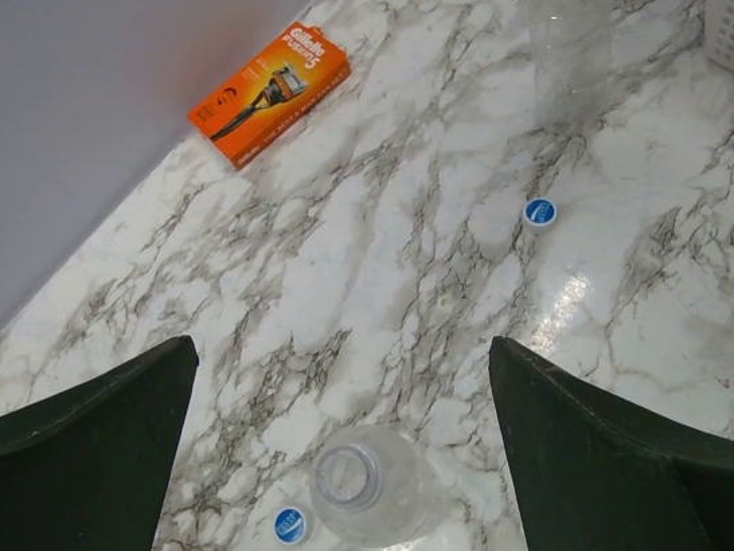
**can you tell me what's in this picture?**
a marble-patterned surface with an orange gillette fusion5 razor box, two blue and white bottle caps and a clear plastic bottle between two dark gripper fingers, plus another clear object near the top.

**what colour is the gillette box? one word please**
orange

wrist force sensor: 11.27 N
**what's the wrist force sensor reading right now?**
the wrist force sensor reads 11.27 N.

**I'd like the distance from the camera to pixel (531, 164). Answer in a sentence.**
It's roughly 50.9 centimetres from the lens.

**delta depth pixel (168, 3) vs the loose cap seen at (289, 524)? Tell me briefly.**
12.7 centimetres behind.

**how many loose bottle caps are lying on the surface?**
two caps

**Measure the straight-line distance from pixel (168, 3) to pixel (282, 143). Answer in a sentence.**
It comes to 18.0 centimetres.

